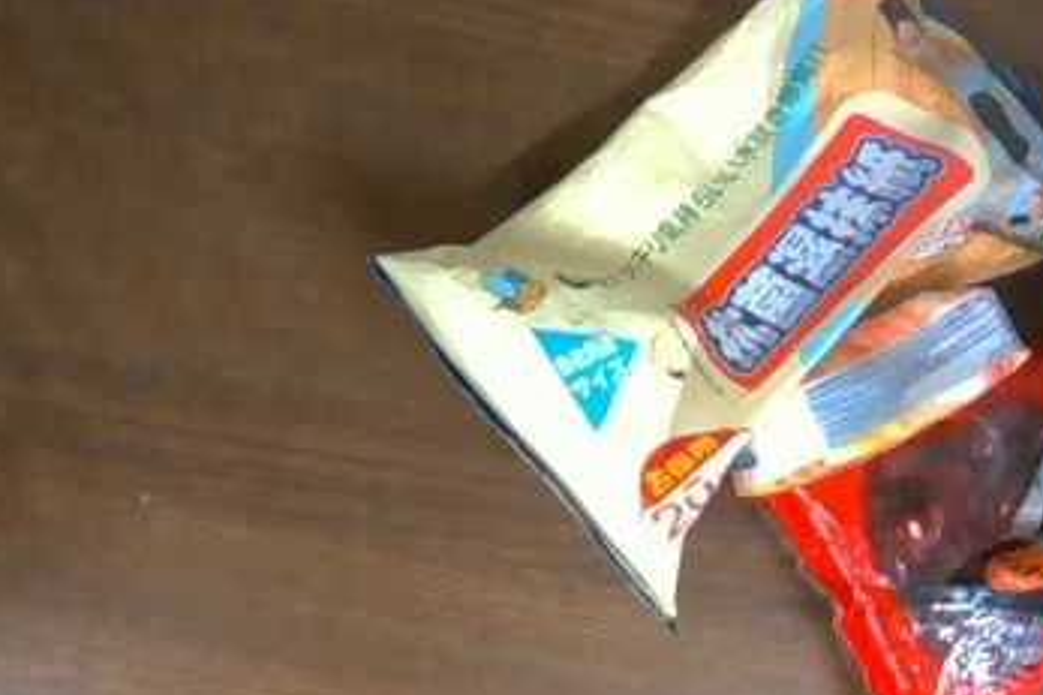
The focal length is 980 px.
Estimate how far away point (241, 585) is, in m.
0.34
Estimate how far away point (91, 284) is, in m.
0.33
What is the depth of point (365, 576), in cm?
33.5
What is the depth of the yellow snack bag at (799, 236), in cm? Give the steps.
True size ≈ 18.0 cm
Endpoints: (517, 444), (1004, 86)
Apparent size = sqrt((1004 - 517)^2 + (444 - 86)^2) = 604 px
Depth = focal length * true size / apparent size = 980 * 18.0 / 604 = 29.2 cm
